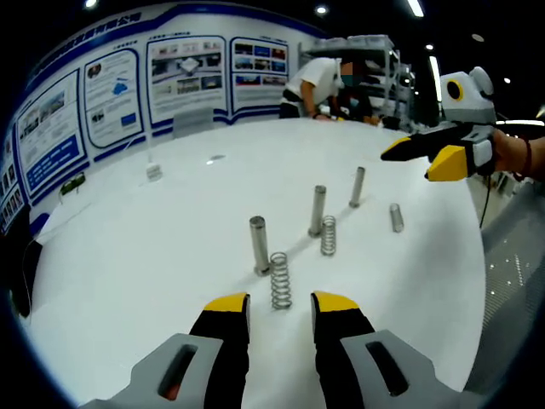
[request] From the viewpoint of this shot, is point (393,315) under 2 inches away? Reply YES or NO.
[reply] NO
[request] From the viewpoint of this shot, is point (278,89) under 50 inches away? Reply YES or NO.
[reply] NO
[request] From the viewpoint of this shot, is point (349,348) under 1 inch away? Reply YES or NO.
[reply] NO
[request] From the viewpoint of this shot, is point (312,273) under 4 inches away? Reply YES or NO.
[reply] NO
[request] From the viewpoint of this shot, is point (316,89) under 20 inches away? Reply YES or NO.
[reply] NO
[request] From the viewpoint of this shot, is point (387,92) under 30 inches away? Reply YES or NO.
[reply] NO
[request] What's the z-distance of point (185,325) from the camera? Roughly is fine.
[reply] 4 inches
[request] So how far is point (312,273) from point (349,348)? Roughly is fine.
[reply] 4 inches
